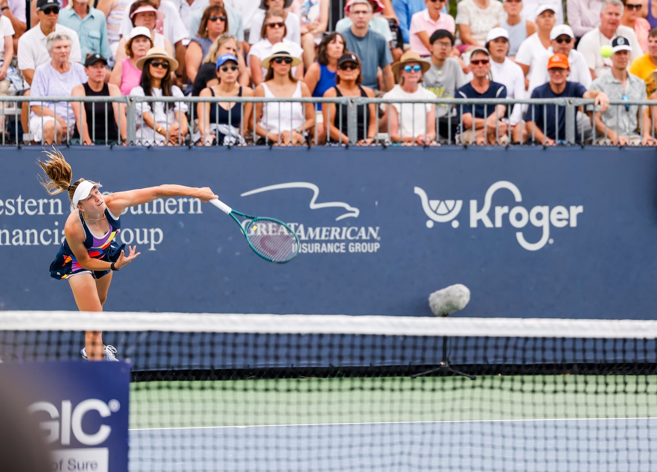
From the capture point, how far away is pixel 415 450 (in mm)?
12242

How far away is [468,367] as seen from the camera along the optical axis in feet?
57.4

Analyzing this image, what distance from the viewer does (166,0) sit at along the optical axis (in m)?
19.7

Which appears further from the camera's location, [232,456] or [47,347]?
[47,347]

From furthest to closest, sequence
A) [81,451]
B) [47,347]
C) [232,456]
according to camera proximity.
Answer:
[47,347], [232,456], [81,451]

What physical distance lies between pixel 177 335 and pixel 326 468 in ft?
21.2

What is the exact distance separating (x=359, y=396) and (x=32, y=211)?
143 inches

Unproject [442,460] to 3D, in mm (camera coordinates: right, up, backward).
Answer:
(735, -1452, -11812)

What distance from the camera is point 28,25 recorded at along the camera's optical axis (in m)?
20.7

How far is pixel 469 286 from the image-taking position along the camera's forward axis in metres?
17.7

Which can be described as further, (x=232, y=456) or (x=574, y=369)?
(x=574, y=369)

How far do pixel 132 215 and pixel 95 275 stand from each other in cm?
249

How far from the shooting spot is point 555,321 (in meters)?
9.52

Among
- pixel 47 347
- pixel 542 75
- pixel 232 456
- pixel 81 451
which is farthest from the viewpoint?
pixel 542 75

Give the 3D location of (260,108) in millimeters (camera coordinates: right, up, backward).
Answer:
(-671, 1263, -18141)

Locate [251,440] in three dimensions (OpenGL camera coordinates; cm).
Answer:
(-53, -142, -1268)

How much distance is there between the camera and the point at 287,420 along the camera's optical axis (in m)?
13.7

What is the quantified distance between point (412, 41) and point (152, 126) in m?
4.59

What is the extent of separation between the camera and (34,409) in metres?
6.95

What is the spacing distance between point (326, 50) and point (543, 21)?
3374 mm

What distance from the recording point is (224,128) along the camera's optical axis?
1762 cm

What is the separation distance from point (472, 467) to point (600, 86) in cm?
851
